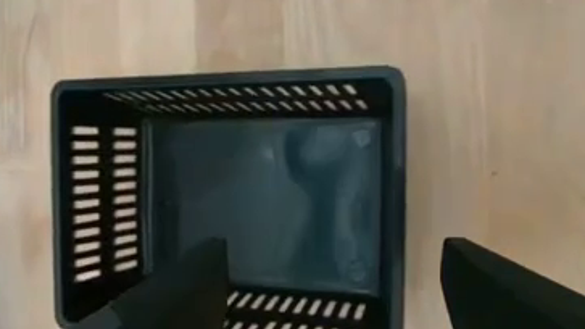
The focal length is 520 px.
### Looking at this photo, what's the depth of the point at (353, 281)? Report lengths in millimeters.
245

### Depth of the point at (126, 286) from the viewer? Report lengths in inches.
10.5

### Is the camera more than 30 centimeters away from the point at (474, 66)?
No

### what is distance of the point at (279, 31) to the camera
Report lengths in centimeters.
25.2

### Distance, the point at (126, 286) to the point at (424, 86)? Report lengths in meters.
0.177

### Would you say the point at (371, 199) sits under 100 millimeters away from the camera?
No

